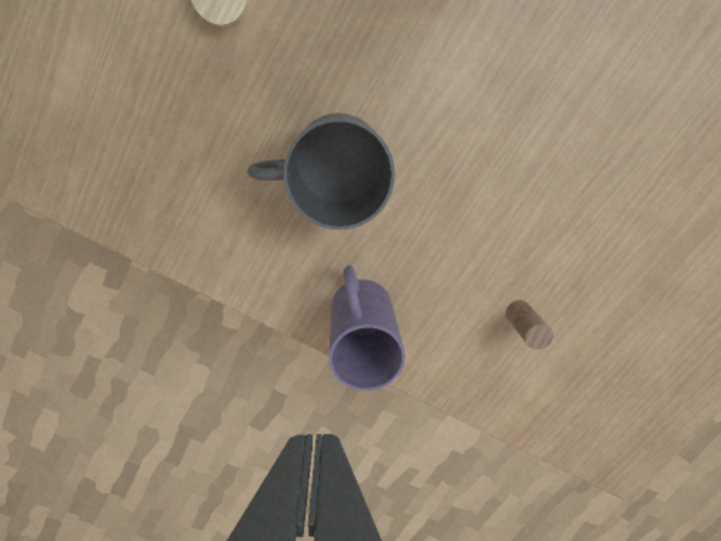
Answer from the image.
[request] My fingers vs the mug at (364, 347): how far apart, left to right?
[reply] Right by 0.9 in
[request] Would the gripper still be short of the mug at (364, 347) after advancing 7.7 in in the direction it points? (yes/no)
[reply] Yes
[request] Give the lateral move that would center the gripper on the cylinder at (528, 324).
[reply] Right by 7.7 in
[request] Estimate how far the spot at pixel (110, 138) sits to the left or right of the gripper tips.
[reply] Left by 8.8 in
[request] How close are the fingertips to the mug at (334, 172), distance-wise?
[reply] ~15.0 in
[request] What about the spot at pixel (361, 200), within 8 in of the jaw tips? (yes/no)
[reply] No
[request] From the tips of the fingers, how far forward along the approach axis is the cylinder at (528, 324)?
[reply] ~13.1 in
